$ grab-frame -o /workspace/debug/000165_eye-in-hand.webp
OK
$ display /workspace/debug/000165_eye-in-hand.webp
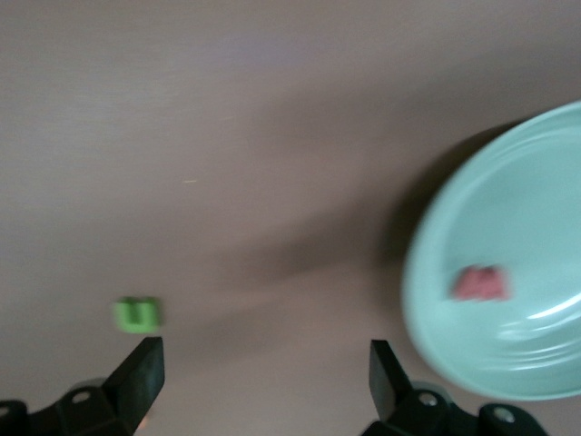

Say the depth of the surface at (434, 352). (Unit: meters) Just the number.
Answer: 0.235
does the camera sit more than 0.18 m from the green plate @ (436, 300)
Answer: yes
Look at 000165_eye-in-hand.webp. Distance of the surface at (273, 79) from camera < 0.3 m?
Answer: yes
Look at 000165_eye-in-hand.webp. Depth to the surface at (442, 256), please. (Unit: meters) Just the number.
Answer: 0.224
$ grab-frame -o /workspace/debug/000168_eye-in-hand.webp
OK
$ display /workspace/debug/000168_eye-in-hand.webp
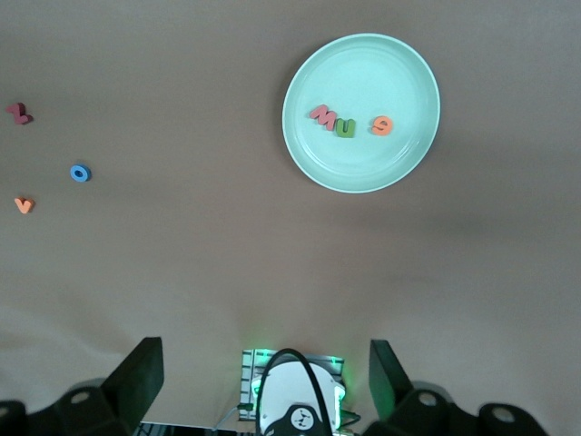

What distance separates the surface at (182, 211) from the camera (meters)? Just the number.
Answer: 0.539
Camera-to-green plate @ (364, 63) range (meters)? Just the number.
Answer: 0.430
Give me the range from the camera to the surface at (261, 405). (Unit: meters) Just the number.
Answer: 0.633
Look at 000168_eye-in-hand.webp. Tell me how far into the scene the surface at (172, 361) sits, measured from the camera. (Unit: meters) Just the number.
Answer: 0.690
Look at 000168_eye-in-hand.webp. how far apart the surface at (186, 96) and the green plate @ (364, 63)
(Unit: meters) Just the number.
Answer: 0.232
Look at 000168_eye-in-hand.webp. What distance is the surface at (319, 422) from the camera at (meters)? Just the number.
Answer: 0.588
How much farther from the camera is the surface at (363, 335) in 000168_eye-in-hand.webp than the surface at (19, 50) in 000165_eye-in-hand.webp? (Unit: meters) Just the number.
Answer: 0.457
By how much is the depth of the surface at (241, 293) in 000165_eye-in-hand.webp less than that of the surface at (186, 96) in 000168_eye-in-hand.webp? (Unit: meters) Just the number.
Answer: 0.223
